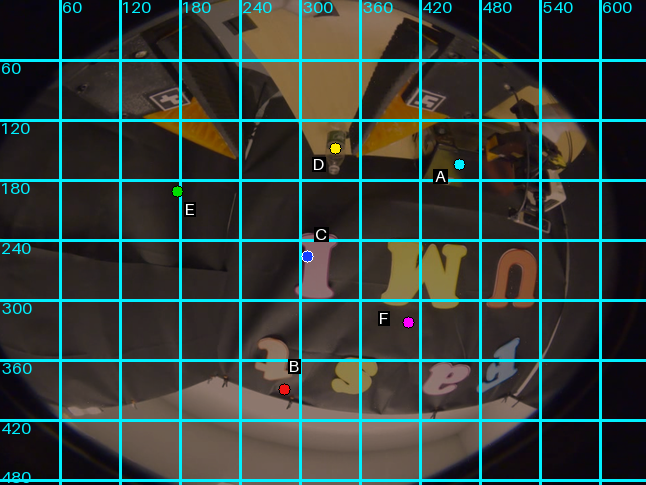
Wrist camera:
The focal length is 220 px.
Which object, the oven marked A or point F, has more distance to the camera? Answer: Point F.
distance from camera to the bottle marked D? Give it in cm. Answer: 58.7 centimetres.
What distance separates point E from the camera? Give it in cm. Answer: 61.0 centimetres.
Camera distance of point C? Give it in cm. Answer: 89.5 centimetres.
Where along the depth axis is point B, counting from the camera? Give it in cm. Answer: 91.7 centimetres.
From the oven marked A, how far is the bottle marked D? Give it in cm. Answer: 36.2 centimetres.
